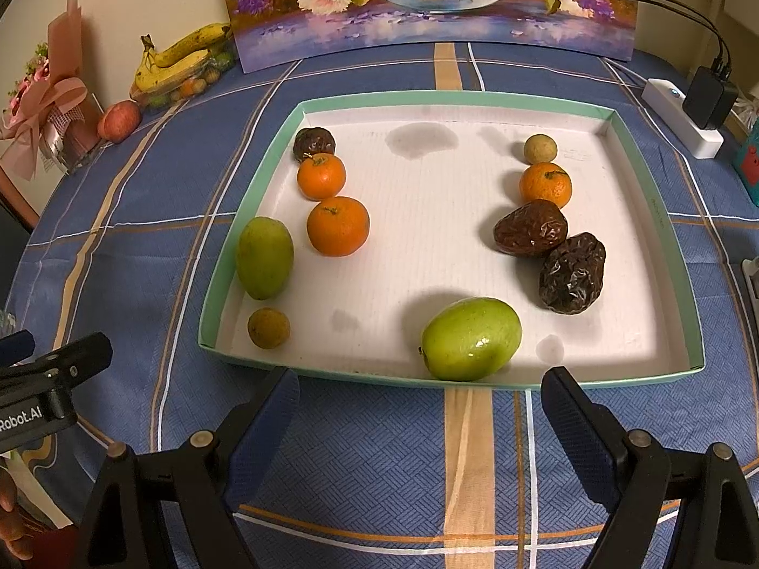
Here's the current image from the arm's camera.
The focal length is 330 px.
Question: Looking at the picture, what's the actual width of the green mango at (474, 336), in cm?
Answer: Approximately 4.8 cm.

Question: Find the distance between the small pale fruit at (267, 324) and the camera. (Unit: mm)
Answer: Approximately 172 mm.

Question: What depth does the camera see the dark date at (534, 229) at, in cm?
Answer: Approximately 17.7 cm.

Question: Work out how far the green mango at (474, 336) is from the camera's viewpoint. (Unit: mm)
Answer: Approximately 144 mm.

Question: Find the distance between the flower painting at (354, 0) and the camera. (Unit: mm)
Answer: Approximately 314 mm.

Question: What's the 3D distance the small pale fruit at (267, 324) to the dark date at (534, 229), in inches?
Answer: Approximately 6.2 in.

